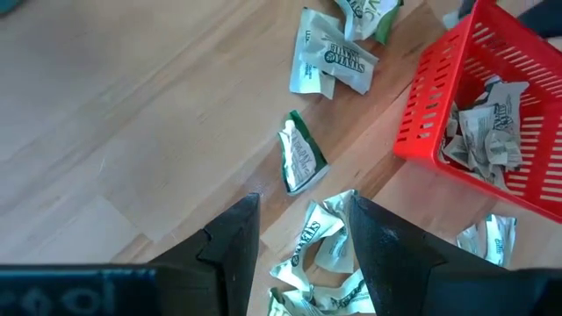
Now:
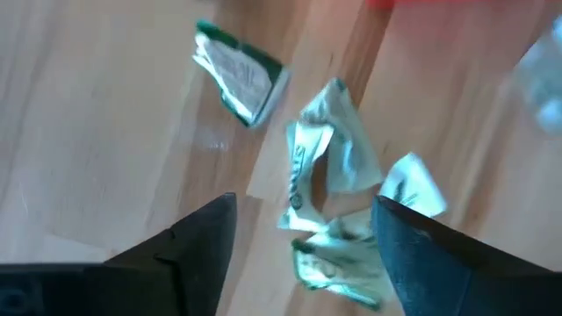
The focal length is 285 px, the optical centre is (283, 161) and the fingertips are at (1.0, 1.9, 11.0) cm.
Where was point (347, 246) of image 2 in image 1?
[309, 310]
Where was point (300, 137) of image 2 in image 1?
[318, 217]
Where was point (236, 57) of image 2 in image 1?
[304, 145]
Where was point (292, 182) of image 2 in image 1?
[299, 245]
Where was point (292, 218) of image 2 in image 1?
[283, 270]
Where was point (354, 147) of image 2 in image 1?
[345, 241]
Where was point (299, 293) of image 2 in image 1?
out of view
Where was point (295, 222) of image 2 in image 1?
[284, 274]
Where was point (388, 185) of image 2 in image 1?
[354, 278]
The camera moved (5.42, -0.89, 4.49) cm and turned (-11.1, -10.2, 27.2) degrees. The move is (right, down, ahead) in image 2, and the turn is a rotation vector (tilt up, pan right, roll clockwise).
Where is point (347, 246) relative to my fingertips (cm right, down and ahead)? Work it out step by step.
In image 1: (309, 310)
Lens distortion: small
Without the rotation = (309, 310) rotated by (11.1, 10.2, -27.2) degrees = (408, 214)
Shift in x = 408 - 347 = 61 px
Pixels from centre = 408 - 283 = 125 px
Depth = (focal length × move right - pixels from centre × move ahead) / shift = (285 × 5.42 - 125 × 4.49) / 61 = (1544.7 - 561.25) / 61 = 983.45 / 61 = 16.1 cm
Right of the camera = (x - centre x) × depth / focal length = (347 - 283) × 16.1 / 285 = 3.6 cm
Down from the camera = (y - centre y) × depth / focal length = (246 - 161) × 16.1 / 285 = 4.8 cm
From the fingertips = (right, down, depth) - fingertips = (3.6, 4.8, 16.1) - (1.0, 1.9, 11.0) = (2.6, 2.9, 5.1) cm
If I closed now, would that point be between the fingertips? no
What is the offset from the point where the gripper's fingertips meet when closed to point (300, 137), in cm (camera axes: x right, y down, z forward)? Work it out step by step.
In image 1: (318, 217)
Lens distortion: small
Without the rotation = (318, 217) rotated by (11.1, 10.2, -27.2) degrees = (378, 129)
Shift in x = 378 - 300 = 78 px
Pixels from centre = 378 - 283 = 95 px
Depth = (focal length × move right - pixels from centre × move ahead) / shift = (285 × 5.42 - 95 × 4.49) / 78 = (1544.7 - 426.55) / 78 = 1118.15 / 78 = 14.3 cm
Right of the camera = (x - centre x) × depth / focal length = (300 - 283) × 14.3 / 285 = 0.9 cm
Down from the camera = (y - centre y) × depth / focal length = (137 - 161) × 14.3 / 285 = -1.2 cm
From the fingertips = (right, down, depth) - fingertips = (0.9, -1.2, 14.3) - (1.0, 1.9, 11.0) = (-0.1, -3.1, 3.3) cm
If I closed now, would that point be between the fingertips? no
